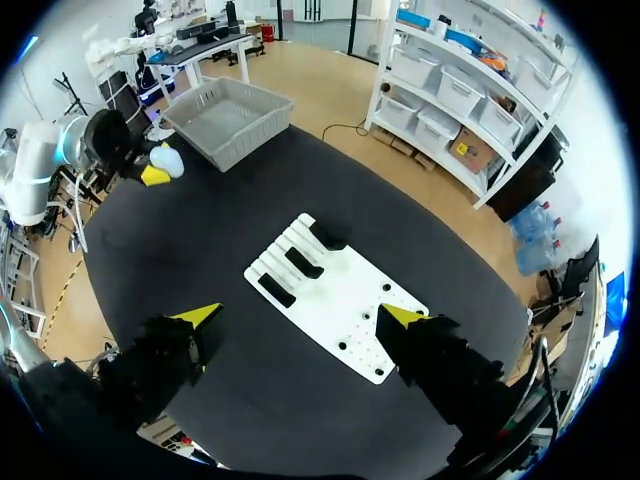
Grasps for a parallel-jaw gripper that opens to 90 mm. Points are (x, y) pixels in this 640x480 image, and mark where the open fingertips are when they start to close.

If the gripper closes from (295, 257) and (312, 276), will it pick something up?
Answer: No

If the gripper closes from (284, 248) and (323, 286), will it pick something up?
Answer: Yes

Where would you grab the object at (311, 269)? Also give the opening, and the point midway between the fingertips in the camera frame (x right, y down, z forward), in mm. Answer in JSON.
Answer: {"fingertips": [[295, 276], [312, 257]], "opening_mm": 42, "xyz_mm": [-6, 54, 336]}

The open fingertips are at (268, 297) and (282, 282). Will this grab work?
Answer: Yes

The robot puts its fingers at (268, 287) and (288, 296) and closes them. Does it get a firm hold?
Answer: No

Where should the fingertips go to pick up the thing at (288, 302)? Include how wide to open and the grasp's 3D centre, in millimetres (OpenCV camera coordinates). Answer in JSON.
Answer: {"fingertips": [[269, 302], [286, 283]], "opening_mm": 42, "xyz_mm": [-47, 94, 323]}

